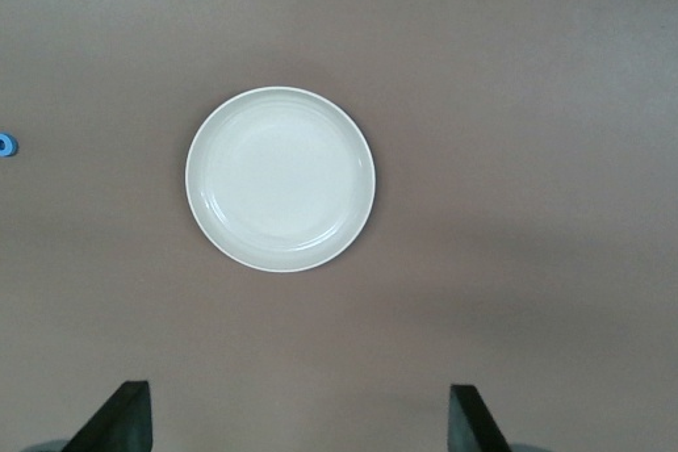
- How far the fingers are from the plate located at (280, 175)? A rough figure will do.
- It measures 16 in.
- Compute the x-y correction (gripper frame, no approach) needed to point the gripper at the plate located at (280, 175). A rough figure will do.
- It's 2 in to the left and 2 in up.
